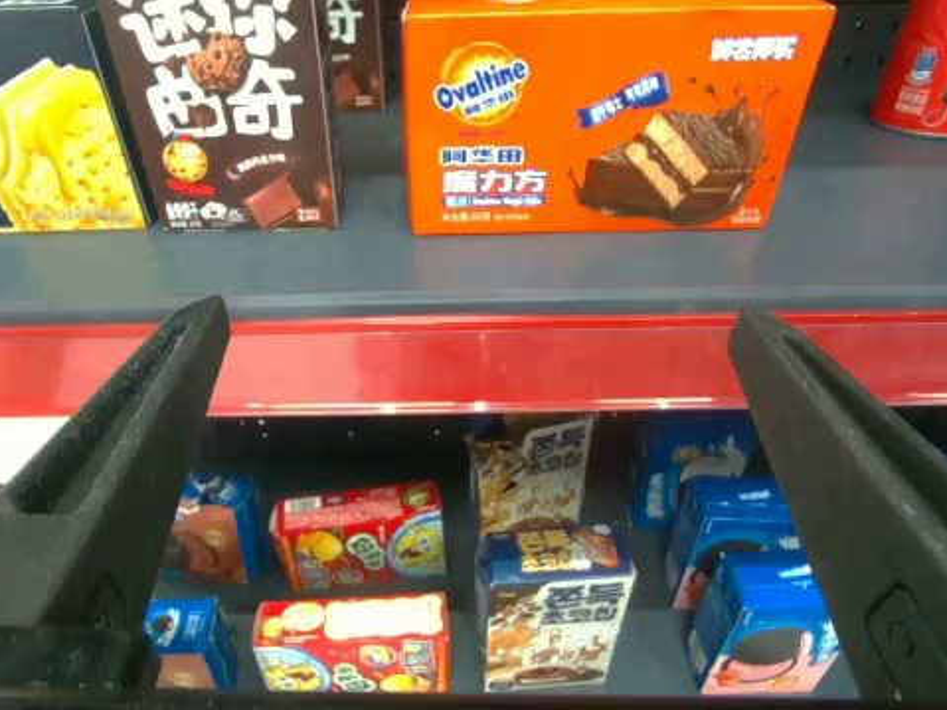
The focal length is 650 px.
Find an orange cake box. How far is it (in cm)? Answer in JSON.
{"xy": [605, 109], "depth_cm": 26.2}
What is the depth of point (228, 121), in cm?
27.7
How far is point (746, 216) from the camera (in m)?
0.290
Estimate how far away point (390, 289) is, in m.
0.262
